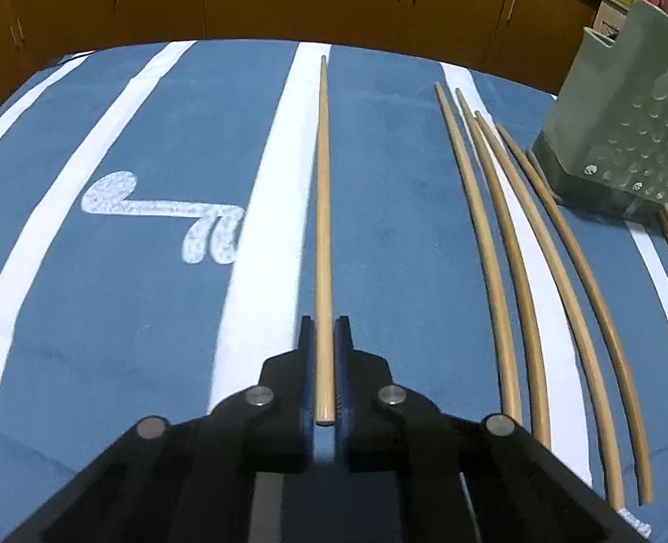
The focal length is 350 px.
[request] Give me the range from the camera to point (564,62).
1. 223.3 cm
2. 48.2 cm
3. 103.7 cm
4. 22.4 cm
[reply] 3
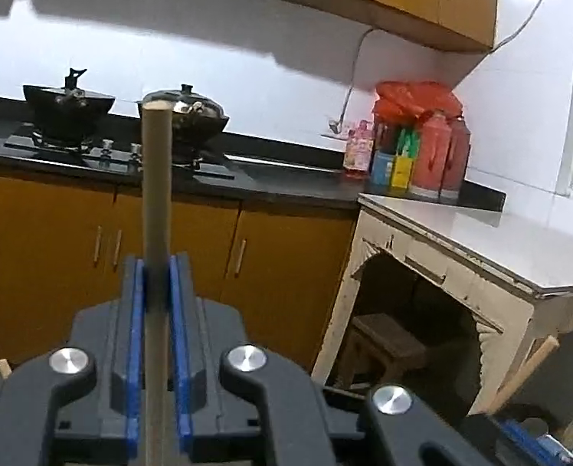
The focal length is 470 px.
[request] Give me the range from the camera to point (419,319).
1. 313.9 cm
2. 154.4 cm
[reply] 2
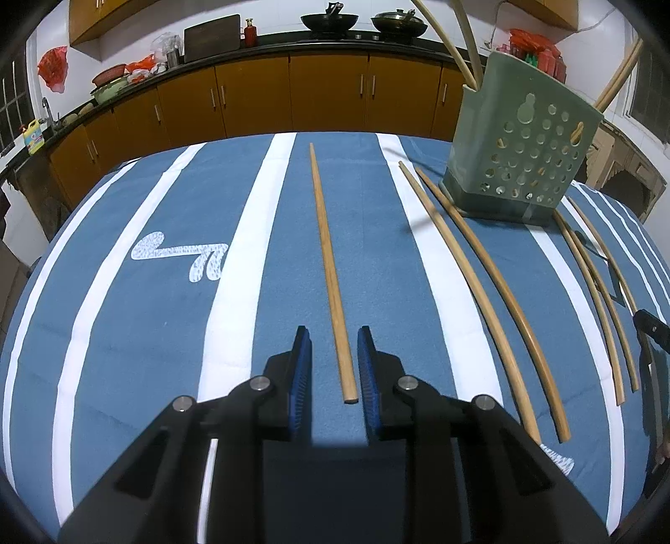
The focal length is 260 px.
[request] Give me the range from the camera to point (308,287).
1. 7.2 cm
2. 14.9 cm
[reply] 2
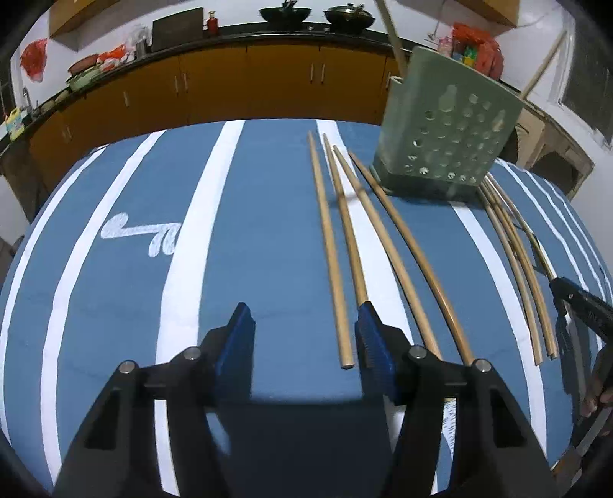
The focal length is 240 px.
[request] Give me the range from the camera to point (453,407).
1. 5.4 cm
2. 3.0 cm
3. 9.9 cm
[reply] 3
